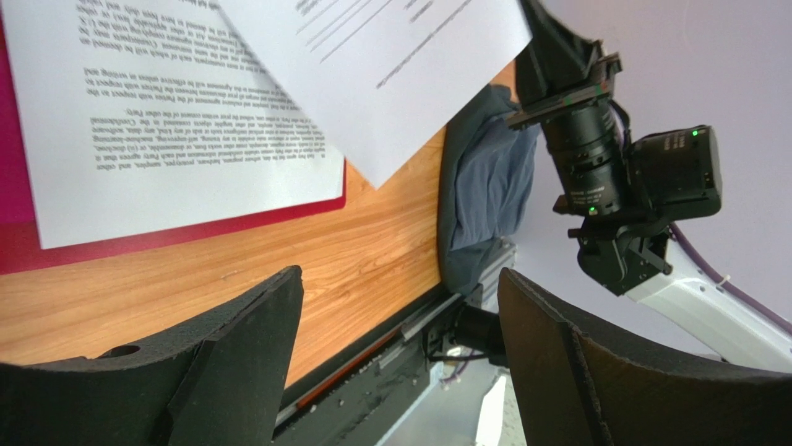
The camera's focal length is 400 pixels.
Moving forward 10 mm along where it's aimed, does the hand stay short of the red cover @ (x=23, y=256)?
yes

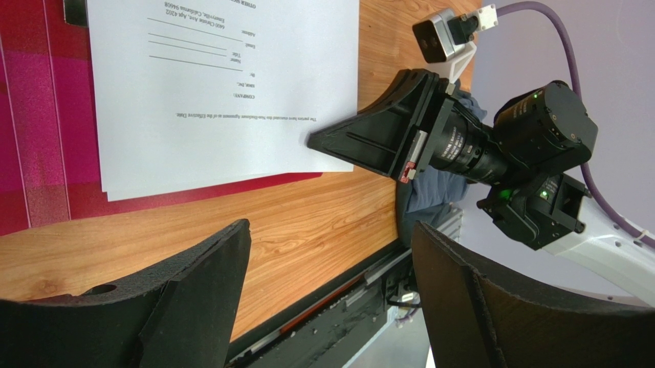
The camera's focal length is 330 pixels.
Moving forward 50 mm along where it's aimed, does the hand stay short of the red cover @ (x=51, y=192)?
no

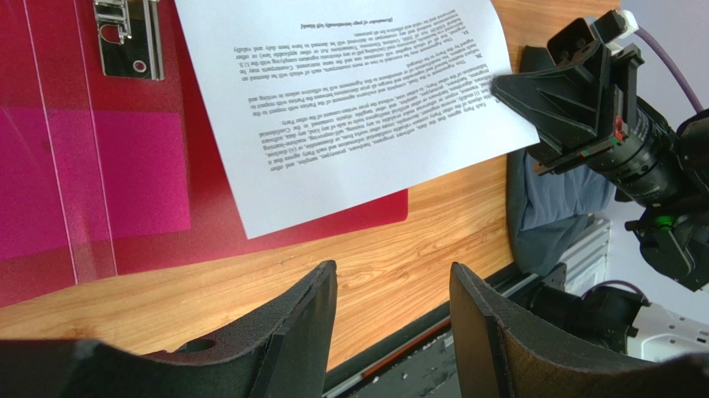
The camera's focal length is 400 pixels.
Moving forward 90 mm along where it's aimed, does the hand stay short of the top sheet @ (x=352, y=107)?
yes

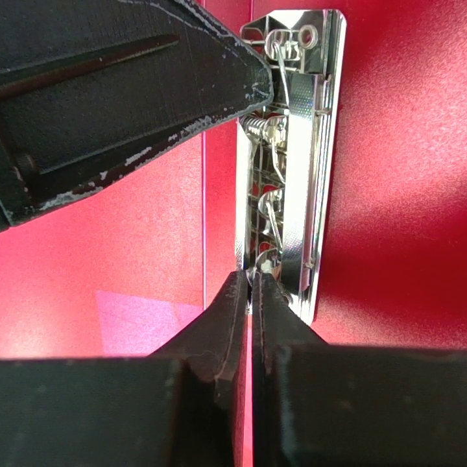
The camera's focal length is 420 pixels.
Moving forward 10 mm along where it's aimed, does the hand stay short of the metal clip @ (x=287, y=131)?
yes

